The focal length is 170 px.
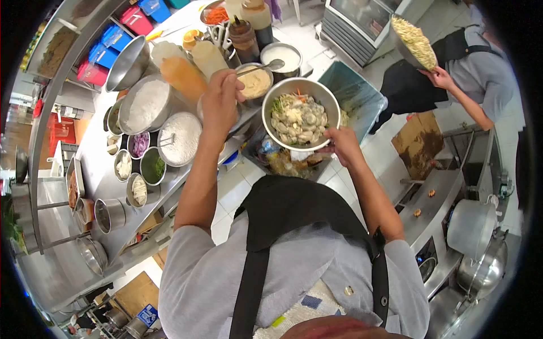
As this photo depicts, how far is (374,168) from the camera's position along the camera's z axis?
1225mm

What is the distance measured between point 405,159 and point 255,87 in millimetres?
1517

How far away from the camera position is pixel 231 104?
0.922 ft

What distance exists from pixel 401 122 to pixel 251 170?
147.1 centimetres

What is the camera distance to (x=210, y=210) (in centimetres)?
37.1

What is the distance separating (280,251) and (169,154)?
1.328 ft

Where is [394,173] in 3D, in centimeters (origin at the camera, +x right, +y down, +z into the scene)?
(112.2, 2.8, 119.9)

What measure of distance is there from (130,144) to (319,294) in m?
0.679

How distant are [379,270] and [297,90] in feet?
1.497

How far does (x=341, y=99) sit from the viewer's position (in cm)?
99.1

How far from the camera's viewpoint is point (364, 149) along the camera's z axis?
1232 millimetres

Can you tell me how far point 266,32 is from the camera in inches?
15.22

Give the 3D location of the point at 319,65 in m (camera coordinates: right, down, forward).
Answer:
(0.486, -0.938, 1.286)

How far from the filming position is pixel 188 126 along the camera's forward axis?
44.7 centimetres

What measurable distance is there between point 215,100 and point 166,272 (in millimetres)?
295

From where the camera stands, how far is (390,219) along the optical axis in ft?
0.947

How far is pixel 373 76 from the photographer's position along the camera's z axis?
4.123 feet

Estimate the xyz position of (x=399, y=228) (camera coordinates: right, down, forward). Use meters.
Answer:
(0.299, 0.128, 0.283)
